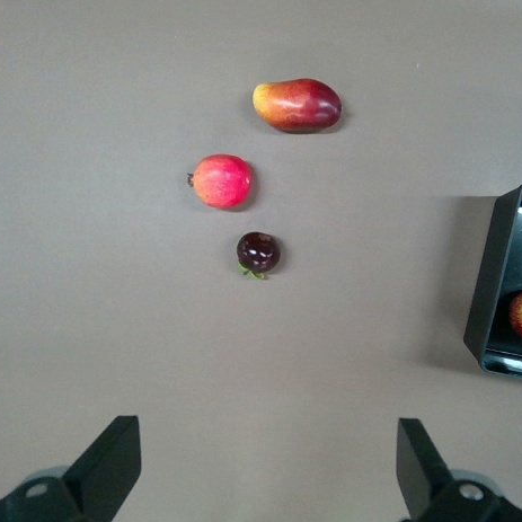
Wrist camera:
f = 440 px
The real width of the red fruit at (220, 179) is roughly 8 centimetres.
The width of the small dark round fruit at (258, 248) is 6 centimetres.
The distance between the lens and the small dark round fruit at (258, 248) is 60 centimetres.
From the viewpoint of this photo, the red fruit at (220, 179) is 58 centimetres away.
